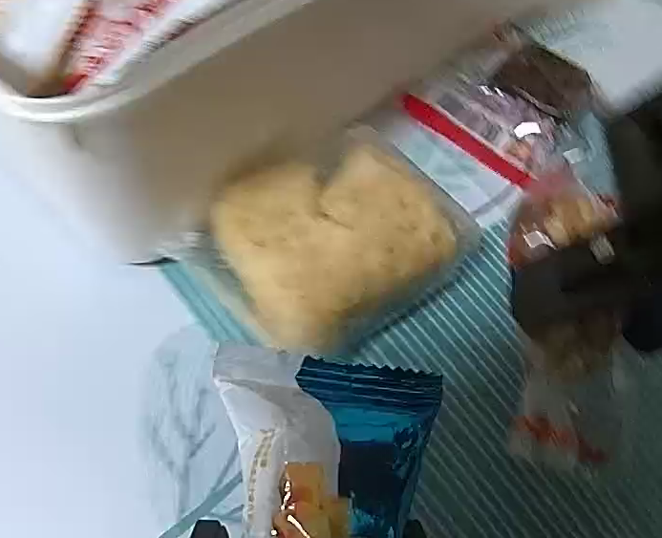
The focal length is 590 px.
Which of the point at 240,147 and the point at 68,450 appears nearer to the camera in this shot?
the point at 68,450

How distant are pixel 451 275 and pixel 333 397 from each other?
9.7 centimetres

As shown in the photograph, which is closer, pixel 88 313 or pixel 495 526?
pixel 495 526

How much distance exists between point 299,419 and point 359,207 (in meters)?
0.086

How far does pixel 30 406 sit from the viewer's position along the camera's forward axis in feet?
0.510

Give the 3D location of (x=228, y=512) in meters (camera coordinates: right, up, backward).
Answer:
(-0.027, -0.064, -0.145)

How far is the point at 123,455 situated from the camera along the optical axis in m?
0.151

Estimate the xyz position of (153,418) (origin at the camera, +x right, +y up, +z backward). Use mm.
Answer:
(-51, -41, -158)

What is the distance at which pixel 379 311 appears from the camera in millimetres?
175

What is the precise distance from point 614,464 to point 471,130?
13.4 centimetres

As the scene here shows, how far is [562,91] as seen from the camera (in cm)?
24.3

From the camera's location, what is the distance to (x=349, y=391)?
0.337 feet

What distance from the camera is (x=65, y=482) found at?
5.72 inches

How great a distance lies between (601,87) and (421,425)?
223mm

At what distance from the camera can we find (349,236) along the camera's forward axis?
0.169 metres

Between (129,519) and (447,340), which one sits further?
(447,340)

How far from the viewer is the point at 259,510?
97 mm
